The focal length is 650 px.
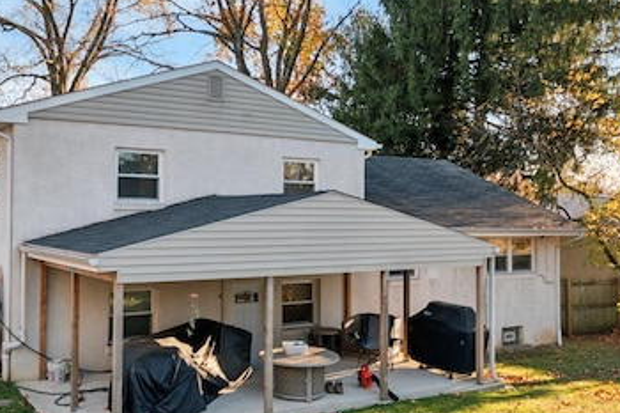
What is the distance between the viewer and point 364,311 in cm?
1456

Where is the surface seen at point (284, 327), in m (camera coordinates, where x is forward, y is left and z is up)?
(13.61, 0.55, -2.52)

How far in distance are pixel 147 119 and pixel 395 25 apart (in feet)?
44.8

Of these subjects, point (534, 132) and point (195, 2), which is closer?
point (534, 132)

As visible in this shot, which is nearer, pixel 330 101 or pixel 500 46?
pixel 500 46

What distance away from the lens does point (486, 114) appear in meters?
22.6

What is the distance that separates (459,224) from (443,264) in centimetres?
391

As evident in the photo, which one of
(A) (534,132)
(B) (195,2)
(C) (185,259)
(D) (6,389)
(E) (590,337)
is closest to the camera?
(C) (185,259)

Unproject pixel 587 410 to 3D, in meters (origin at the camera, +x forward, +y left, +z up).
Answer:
(9.94, -4.11, -3.03)

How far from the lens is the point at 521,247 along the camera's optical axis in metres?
16.2

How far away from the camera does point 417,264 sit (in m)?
10.7

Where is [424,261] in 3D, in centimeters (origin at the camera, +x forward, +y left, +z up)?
(1082, -186, -90)

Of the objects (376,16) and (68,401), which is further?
(376,16)

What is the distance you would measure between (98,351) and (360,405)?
4978mm

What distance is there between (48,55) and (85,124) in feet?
52.2

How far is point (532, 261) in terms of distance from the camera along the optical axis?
53.4 feet

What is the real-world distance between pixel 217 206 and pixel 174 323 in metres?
2.74

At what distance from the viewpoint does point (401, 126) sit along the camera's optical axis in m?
23.0

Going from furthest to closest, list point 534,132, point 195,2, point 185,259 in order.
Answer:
point 195,2 > point 534,132 > point 185,259

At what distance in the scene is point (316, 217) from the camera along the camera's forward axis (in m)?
9.63

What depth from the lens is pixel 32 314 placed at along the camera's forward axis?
1120 centimetres

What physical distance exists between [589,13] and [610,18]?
0.90 metres

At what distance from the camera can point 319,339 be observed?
13.3 meters
